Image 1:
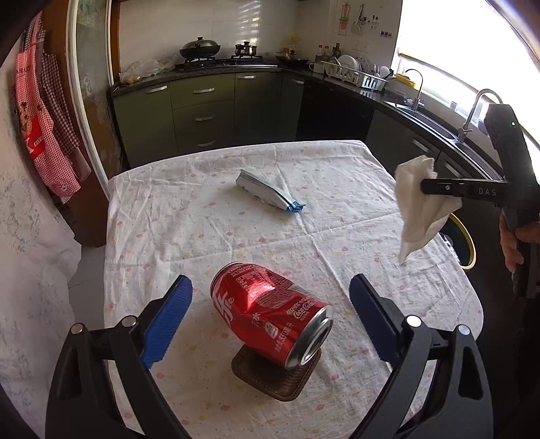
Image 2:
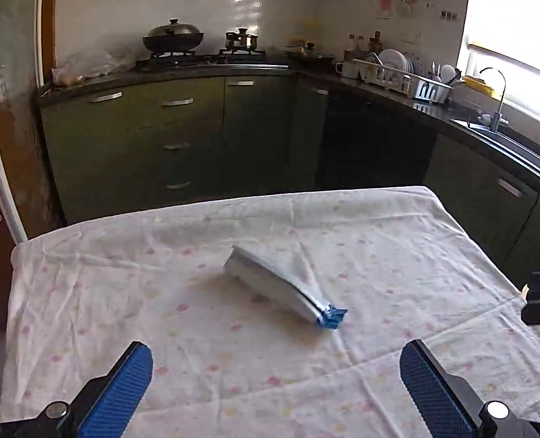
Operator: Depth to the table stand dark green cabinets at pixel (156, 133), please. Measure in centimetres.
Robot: 132.4 centimeters
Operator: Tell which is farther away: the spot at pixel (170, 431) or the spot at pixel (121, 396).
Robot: the spot at pixel (170, 431)
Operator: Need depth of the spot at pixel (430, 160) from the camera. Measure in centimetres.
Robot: 93.4 centimeters
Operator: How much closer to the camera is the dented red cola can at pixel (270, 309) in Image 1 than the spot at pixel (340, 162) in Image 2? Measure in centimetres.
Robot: 121.1 centimeters
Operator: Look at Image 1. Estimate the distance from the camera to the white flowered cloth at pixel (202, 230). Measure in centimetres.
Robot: 29.1 centimeters
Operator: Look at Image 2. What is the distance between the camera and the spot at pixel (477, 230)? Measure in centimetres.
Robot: 81.4 centimeters
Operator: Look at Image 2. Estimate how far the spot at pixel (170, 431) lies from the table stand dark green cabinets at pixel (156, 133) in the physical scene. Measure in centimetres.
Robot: 136.1 centimeters
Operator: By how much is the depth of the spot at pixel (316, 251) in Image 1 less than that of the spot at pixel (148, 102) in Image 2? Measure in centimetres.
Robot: 94.9 centimeters
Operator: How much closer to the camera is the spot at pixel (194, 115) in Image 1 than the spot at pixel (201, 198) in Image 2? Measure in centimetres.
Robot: 37.9 centimeters
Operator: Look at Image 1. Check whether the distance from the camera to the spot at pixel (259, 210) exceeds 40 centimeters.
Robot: no
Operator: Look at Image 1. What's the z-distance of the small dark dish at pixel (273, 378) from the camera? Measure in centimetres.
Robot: 14.7 centimeters
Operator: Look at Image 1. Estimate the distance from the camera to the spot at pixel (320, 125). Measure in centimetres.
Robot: 123.0 centimeters
